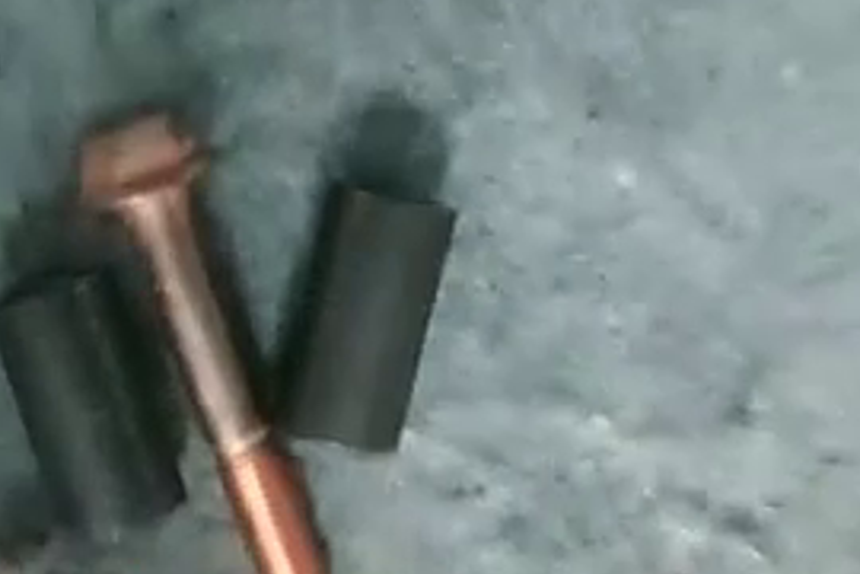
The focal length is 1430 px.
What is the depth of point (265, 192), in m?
0.20
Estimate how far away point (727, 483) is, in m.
0.21
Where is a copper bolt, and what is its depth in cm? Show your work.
Pixel: (144, 164)
Edges: (121, 127), (327, 573)
Apparent size = sqrt((327 - 121)^2 + (573 - 127)^2) = 491 px
Physical size ≈ 6.8 cm
Distance from the camera = focal length * physical size / apparent size = 1430 * 6.8 / 491 = 19.8 cm
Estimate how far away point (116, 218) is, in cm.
19.3
